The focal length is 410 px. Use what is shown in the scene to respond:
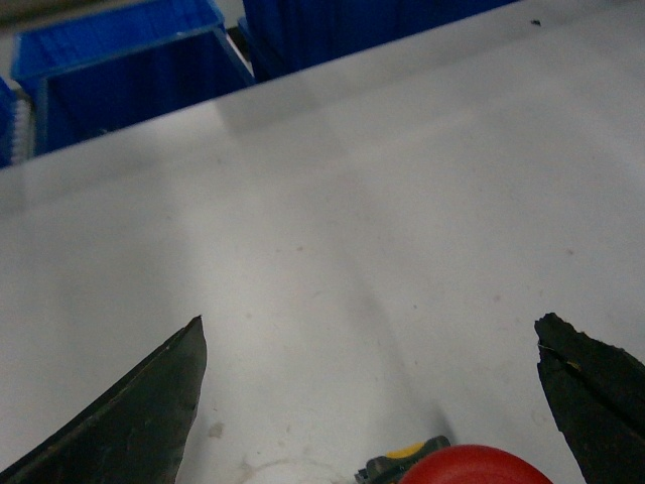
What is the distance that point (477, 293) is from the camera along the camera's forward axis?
170 mm

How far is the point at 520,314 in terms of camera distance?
0.540 ft

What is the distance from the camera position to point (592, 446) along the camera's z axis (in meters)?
0.08

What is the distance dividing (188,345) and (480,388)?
0.356 ft

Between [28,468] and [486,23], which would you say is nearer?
[28,468]

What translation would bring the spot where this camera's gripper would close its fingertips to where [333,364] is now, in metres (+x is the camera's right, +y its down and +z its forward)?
(-0.008, 0.020, 0.057)

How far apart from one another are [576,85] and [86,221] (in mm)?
280

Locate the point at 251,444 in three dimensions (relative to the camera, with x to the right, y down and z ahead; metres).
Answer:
(-0.028, 0.068, 0.144)

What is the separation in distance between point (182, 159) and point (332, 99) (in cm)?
9.1

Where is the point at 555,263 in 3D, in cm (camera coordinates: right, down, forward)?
(9.8, 0.5, 17.6)

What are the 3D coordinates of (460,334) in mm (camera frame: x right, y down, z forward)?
(51, 32, 161)

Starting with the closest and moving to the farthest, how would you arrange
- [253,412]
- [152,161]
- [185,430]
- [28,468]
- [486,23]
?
[28,468] < [185,430] < [253,412] < [152,161] < [486,23]

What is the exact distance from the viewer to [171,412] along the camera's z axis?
3.30 inches

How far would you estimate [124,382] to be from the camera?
80 millimetres

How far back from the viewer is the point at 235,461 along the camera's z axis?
14.2 centimetres

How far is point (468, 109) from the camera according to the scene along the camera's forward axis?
0.754 ft

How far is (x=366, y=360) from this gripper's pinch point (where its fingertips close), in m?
0.06

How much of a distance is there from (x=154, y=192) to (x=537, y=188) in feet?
0.62

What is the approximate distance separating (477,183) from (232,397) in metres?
0.15

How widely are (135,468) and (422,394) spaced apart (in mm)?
104

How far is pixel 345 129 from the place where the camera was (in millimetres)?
224

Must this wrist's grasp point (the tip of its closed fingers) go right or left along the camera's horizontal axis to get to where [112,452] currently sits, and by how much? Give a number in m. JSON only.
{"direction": "left", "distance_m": 0.044}

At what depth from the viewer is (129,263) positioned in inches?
7.27

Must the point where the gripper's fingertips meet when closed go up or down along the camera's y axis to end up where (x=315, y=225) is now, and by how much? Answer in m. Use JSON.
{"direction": "up", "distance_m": 0.035}

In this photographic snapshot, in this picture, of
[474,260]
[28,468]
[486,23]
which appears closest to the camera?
[28,468]

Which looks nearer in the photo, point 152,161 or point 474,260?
point 474,260

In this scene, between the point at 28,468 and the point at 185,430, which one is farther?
the point at 185,430
